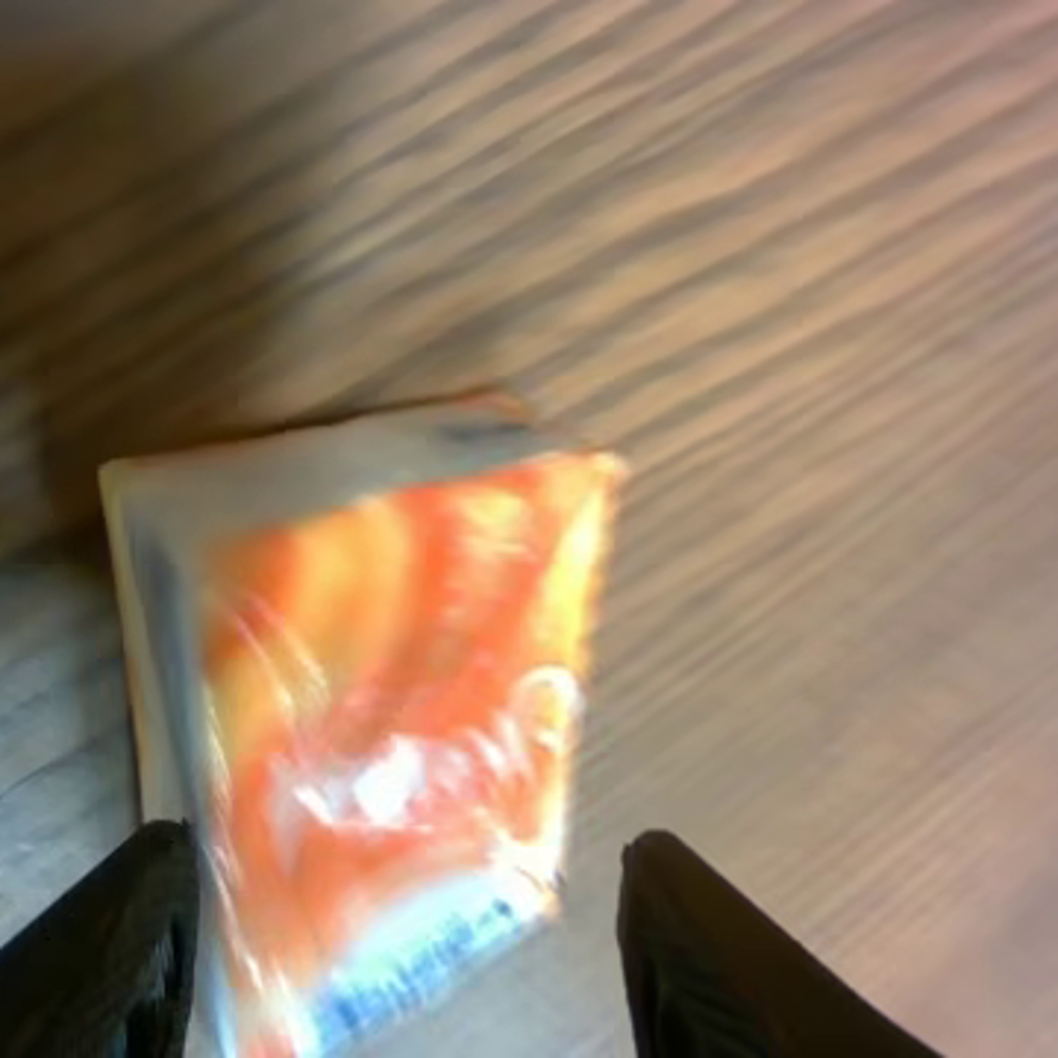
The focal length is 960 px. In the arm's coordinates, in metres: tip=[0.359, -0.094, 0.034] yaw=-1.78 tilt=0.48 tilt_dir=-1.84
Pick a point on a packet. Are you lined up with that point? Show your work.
Packet: pixel (357, 559)
Where the gripper would land: (373, 811)
Offset right in the image ≈ 0.001 m
Offset up in the image ≈ 0.028 m
Image right, in the arm's axes = (cos(yaw), sin(yaw)) = (cos(-1.78), sin(-1.78)) = (-0.208, -0.978)
Image up, in the arm's axes = (-sin(yaw), cos(yaw)) = (0.978, -0.208)
Move = offset right × image right + offset up × image up = 0.001 × (-0.208, -0.978) + 0.028 × (0.978, -0.208) = (0.027, -0.007) m
New position = tip + move = (0.359, -0.094) + (0.027, -0.007) = (0.386, -0.101) m
Length of the move = √(0.027² + (-0.007)²) = 0.028 m
Lined up (within 0.02 m)? 0.028 ≥ 0.02, so no
